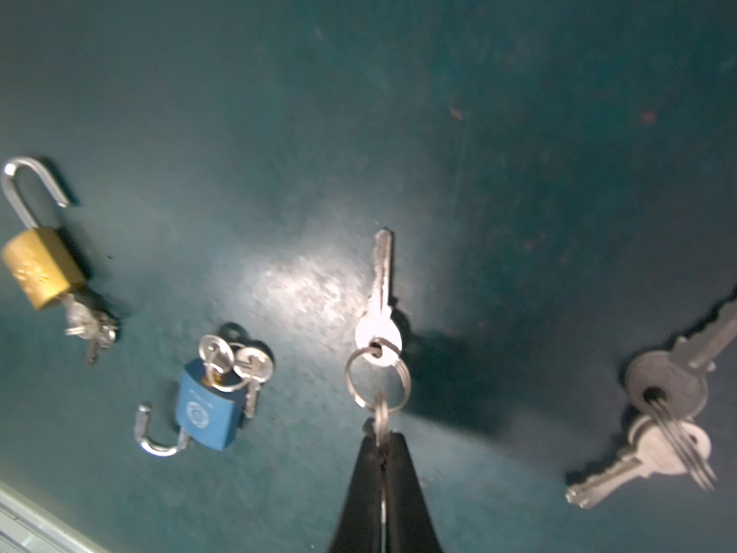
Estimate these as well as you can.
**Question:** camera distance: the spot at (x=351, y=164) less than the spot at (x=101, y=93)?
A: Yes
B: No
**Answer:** A

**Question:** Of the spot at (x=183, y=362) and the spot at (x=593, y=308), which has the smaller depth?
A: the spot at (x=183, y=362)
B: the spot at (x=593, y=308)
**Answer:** B

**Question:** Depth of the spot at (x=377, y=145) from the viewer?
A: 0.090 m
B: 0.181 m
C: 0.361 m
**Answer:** A

